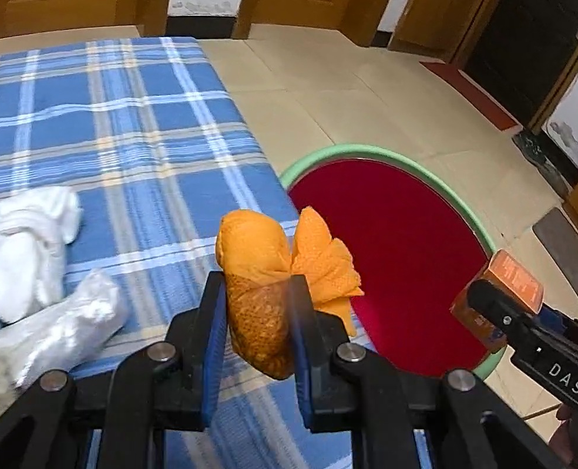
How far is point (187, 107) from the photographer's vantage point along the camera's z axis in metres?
0.28

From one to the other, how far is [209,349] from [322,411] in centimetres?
3.1

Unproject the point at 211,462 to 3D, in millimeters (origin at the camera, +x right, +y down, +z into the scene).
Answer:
(-34, 111, 145)

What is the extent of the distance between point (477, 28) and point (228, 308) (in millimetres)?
3003

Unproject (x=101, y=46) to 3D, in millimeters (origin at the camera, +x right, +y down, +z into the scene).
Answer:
(-197, -195, 305)

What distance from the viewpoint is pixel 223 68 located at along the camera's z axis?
139.1 centimetres

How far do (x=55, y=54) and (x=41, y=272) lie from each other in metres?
0.27

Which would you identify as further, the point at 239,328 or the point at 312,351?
the point at 239,328

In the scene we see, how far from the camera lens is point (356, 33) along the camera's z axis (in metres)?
2.01

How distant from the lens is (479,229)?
33.5 centimetres

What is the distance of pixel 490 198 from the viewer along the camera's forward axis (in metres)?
1.41

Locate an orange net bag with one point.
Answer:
(264, 273)

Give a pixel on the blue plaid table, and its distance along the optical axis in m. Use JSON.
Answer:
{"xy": [90, 108], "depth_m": 0.252}

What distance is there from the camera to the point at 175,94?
290 millimetres

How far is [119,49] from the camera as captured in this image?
310mm

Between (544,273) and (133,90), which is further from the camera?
(544,273)

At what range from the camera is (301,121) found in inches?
51.47

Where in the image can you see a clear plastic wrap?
[67, 331]

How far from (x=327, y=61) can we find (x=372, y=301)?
156.8 centimetres

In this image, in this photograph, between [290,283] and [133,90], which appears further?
[133,90]
